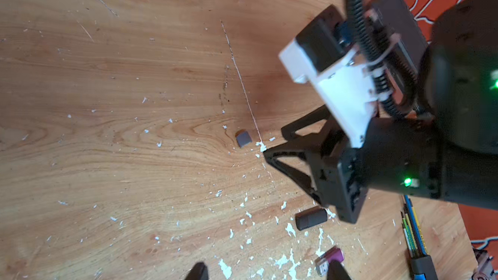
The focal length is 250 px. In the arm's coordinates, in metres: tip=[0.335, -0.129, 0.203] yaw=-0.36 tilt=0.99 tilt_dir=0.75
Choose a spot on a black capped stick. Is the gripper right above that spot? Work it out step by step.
Black capped stick: at (310, 218)
Where the gripper would land: (157, 252)
Gap right in the picture ≈ 0.191 m
Gap up in the picture ≈ 0.034 m
Picture right, in the arm's axes = (cos(yaw), sin(yaw)) = (cos(-0.36), sin(-0.36)) = (0.936, -0.352)
Picture up, in the arm's axes = (-sin(yaw), cos(yaw)) = (0.352, 0.936)
Move = gap right × picture right + gap up × picture up = 0.191 × (0.936, -0.352) + 0.034 × (0.352, 0.936) = (0.191, -0.035) m
Goal = tip + move = (0.335, -0.129) + (0.191, -0.035) = (0.526, -0.164) m
Distance to move = √(0.191² + (-0.035)²) = 0.194 m
Lined up (within 0.02 m)? 0.194 ≥ 0.02, so no
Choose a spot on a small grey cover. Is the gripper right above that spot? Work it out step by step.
Small grey cover: at (243, 138)
Where the gripper would land: (157, 252)
Gap right in the picture ≈ 0.085 m
Gap up in the picture ≈ 0.121 m
Picture right, in the arm's axes = (cos(yaw), sin(yaw)) = (cos(-0.36), sin(-0.36)) = (0.936, -0.352)
Picture up, in the arm's axes = (-sin(yaw), cos(yaw)) = (0.352, 0.936)
Move = gap right × picture right + gap up × picture up = 0.085 × (0.936, -0.352) + 0.121 × (0.352, 0.936) = (0.122, 0.083) m
Goal = tip + move = (0.335, -0.129) + (0.122, 0.083) = (0.457, -0.046) m
Distance to move = √(0.122² + 0.083²) = 0.148 m
Lined up (within 0.02 m)? 0.148 ≥ 0.02, so no
